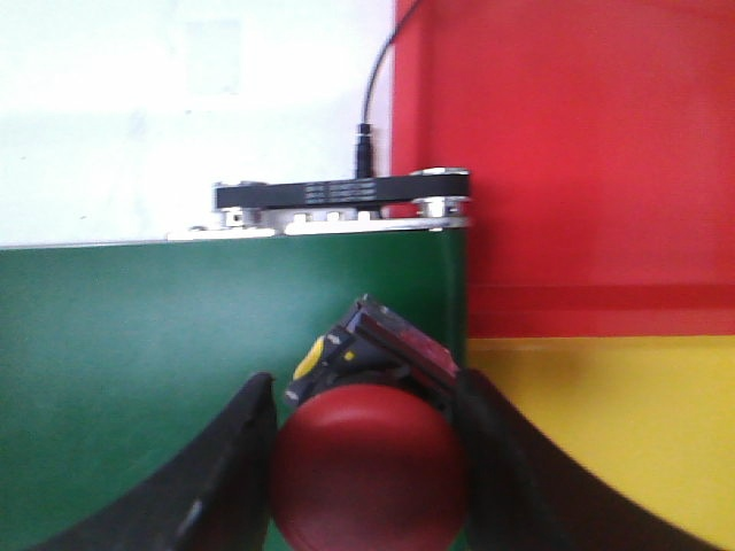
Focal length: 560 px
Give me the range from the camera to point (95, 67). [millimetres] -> 308 millimetres
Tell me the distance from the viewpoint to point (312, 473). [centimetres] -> 9.9 centimetres
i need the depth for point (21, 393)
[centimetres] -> 23.7 centimetres
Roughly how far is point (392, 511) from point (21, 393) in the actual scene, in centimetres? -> 20.3 centimetres
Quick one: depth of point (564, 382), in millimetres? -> 310 millimetres
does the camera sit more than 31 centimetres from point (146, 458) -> No
